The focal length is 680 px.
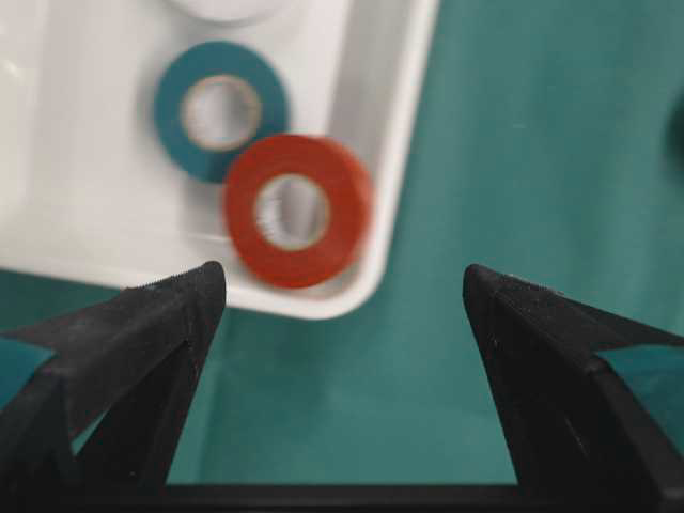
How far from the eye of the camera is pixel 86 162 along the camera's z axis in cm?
36.7

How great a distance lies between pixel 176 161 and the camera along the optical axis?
1.142 ft

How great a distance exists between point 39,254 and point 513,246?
24.8 centimetres

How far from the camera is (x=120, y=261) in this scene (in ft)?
1.145

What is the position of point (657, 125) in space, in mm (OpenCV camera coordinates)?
(173, -66, 359)

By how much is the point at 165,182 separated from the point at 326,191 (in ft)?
0.336

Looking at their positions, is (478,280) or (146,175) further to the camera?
(146,175)

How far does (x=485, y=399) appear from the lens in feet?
1.268

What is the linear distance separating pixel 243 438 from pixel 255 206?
0.145 m

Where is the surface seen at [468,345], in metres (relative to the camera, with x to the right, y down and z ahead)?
(0.077, 0.053, 0.381)

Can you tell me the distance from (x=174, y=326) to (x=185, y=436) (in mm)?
280

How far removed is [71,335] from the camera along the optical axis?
0.360ft

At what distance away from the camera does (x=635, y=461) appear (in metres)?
0.088

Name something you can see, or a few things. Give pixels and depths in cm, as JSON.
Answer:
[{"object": "red tape", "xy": [298, 224], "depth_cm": 37.1}]

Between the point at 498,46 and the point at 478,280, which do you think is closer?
the point at 478,280

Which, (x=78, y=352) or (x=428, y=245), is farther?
(x=428, y=245)

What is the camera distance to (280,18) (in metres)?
0.353

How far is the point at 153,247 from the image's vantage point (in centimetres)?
36.7
